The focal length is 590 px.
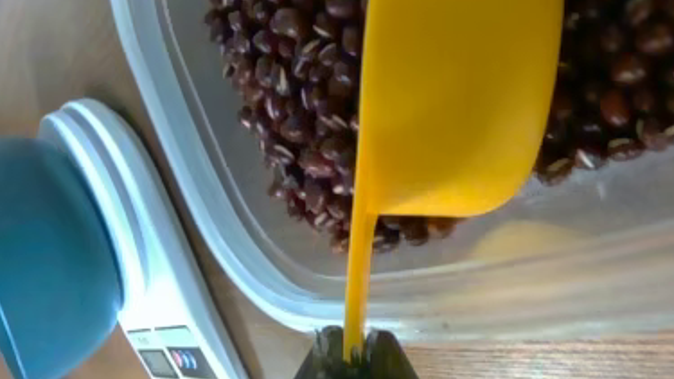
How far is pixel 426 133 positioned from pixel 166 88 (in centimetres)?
8.5

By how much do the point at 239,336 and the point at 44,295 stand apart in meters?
0.109

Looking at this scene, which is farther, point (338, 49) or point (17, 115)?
point (17, 115)

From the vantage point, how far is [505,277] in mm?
92

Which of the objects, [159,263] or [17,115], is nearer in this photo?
[159,263]

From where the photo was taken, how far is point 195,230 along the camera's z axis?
35.5 centimetres

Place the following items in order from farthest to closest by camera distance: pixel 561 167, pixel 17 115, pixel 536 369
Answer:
pixel 17 115, pixel 536 369, pixel 561 167

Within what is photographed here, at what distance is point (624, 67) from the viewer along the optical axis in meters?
0.101

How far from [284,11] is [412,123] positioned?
0.170 ft

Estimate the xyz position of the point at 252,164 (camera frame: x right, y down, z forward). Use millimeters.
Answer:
(-22, -7, 156)

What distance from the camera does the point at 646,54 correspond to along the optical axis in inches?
3.88

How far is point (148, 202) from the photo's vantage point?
34.8cm

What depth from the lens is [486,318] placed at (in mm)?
96

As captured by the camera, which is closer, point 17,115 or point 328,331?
point 328,331

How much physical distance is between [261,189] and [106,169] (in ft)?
0.724

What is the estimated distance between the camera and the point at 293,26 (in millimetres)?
125

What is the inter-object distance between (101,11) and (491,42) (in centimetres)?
32.9

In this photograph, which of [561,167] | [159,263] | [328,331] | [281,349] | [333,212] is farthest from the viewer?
[159,263]

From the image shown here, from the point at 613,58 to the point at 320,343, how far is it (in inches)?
2.86

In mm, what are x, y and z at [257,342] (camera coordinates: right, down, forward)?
(-44, 86, 341)

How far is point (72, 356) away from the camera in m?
0.351

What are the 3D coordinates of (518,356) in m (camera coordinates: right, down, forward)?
(0.059, 0.054, 0.190)

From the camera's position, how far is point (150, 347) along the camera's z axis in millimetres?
437
